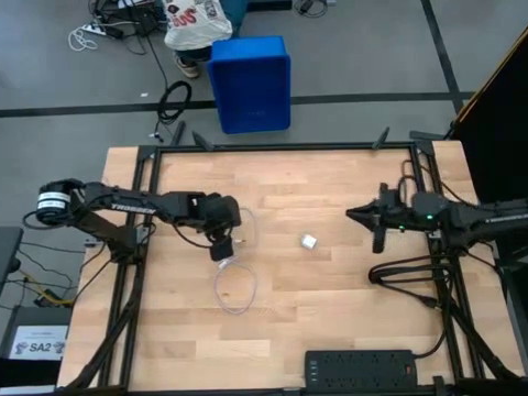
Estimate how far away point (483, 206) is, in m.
0.80
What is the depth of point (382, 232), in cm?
80.9
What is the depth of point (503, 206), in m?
0.78
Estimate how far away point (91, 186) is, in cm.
69.1
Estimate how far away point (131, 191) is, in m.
0.74
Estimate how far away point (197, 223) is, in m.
0.82
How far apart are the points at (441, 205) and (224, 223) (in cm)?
52.2
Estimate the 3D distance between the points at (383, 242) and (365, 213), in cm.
9.4
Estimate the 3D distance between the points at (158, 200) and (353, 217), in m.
0.47
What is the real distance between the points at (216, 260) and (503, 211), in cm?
69.8
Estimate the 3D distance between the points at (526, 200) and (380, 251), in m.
0.33
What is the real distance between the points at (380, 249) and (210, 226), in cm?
42.2
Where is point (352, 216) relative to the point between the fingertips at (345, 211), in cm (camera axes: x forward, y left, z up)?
-0.8, -1.5, -1.1
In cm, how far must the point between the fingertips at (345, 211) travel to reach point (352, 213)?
2.1
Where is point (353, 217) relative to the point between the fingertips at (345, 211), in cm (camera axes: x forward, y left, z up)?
-0.7, -1.8, -1.4
